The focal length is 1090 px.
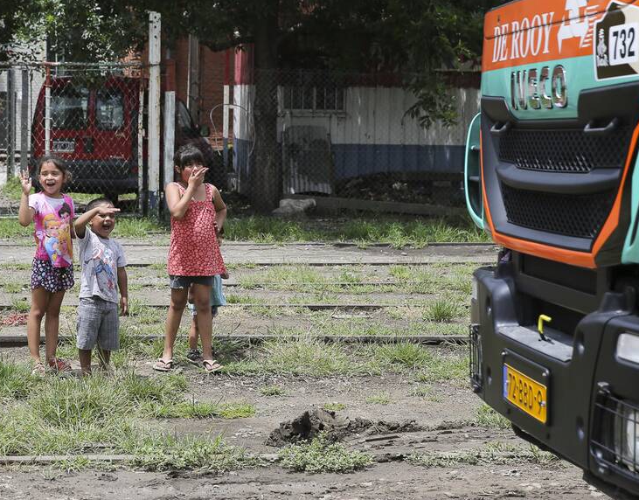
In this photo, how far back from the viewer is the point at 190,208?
7.83 m

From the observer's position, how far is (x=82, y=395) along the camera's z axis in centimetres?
654

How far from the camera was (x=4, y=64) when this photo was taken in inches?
637

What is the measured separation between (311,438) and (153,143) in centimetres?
1073

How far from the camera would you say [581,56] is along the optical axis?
12.7 ft

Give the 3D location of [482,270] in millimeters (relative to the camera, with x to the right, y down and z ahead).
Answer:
(749, 94, 5023)

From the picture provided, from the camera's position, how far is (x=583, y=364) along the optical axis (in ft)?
12.4

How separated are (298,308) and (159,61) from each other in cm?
715

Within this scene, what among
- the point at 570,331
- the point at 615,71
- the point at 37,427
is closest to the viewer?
the point at 615,71

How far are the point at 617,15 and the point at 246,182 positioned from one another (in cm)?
1693

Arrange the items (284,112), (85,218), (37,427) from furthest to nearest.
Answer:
(284,112) > (85,218) > (37,427)

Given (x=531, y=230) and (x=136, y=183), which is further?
(x=136, y=183)

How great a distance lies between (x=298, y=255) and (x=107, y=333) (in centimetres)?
674

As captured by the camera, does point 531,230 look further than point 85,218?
No

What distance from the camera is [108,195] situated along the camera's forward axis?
18440 mm

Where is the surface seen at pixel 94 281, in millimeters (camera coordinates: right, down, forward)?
(-1530, 211, 7401)

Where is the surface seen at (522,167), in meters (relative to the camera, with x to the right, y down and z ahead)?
(0.83, -0.34, 4.51)

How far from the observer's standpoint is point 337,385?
305 inches

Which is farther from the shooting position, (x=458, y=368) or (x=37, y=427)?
(x=458, y=368)

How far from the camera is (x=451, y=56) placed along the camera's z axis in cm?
1701

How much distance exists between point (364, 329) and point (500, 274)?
14.7 ft

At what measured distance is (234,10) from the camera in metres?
17.8

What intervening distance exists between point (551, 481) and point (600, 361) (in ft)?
7.01
